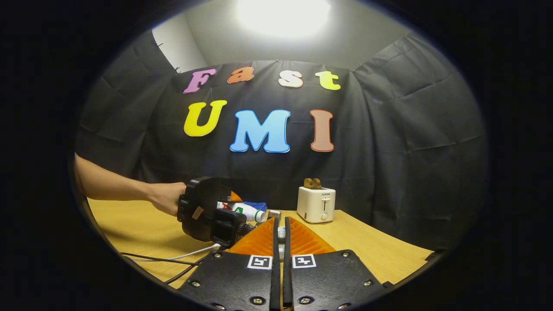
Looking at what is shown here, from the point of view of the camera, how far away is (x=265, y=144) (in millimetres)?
804

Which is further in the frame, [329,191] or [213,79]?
[213,79]

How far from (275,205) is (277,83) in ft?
3.265

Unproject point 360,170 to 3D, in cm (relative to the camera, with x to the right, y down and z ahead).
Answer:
(49.0, 7.5, 70.8)

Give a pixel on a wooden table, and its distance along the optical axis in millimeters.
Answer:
(371,246), 238 millimeters

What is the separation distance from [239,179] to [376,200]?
0.808 metres

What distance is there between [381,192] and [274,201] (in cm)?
61.5

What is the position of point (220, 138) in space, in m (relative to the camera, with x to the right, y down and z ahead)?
(-0.369, -0.155, 0.815)

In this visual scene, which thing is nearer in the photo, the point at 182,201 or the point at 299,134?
the point at 182,201

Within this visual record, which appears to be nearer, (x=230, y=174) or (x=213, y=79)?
(x=230, y=174)

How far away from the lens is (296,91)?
888mm

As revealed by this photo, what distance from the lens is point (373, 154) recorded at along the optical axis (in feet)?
2.203

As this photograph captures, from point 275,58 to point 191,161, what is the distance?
136.3 centimetres

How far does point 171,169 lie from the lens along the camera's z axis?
76.0 cm

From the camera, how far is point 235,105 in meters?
0.871

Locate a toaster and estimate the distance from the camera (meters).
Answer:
[316,204], 0.506 meters

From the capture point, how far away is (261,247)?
0.079 m

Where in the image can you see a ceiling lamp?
(283, 11)

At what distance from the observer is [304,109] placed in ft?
2.772

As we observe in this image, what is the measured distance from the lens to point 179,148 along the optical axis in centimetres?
78.2
